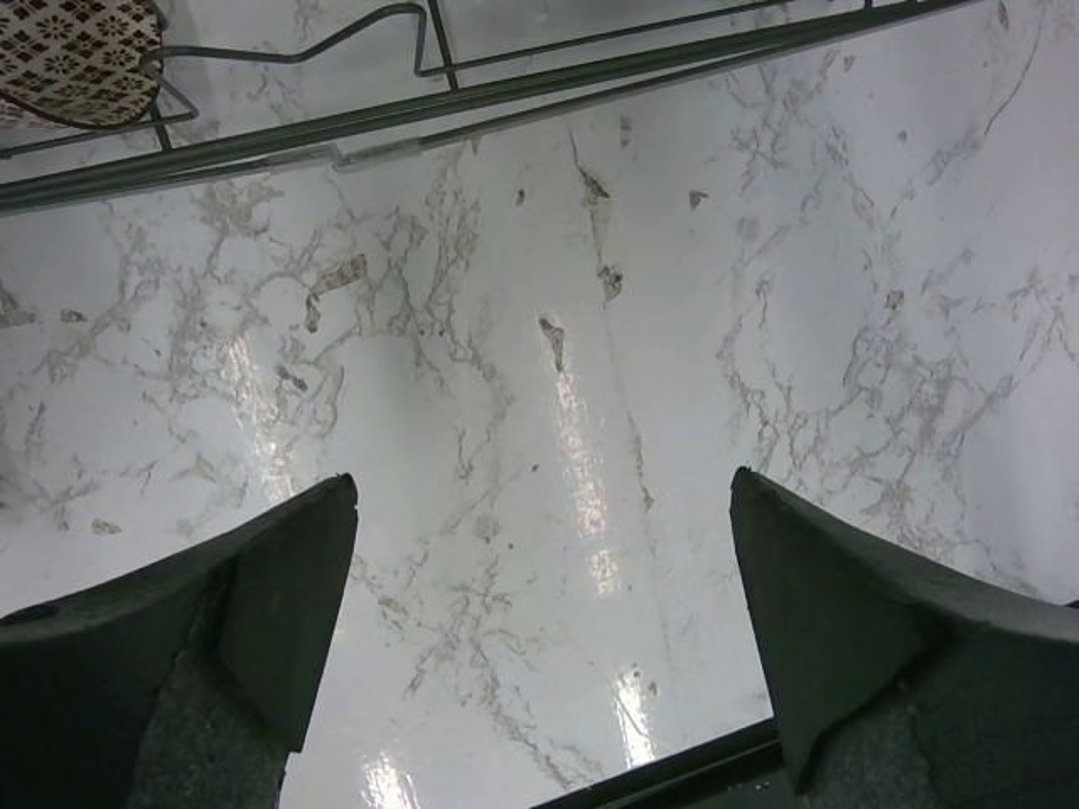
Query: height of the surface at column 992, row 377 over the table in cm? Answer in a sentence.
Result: Measured up from the table, the surface at column 992, row 377 is at 0.0 cm.
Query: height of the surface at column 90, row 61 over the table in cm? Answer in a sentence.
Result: Measured up from the table, the surface at column 90, row 61 is at 3.4 cm.
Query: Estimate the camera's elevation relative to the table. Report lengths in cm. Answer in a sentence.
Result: The camera is 30.3 cm above the table.
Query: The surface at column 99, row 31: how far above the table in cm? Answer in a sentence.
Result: Relative to the table, the height of the surface at column 99, row 31 is 3.0 cm.
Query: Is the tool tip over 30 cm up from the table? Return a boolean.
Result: false
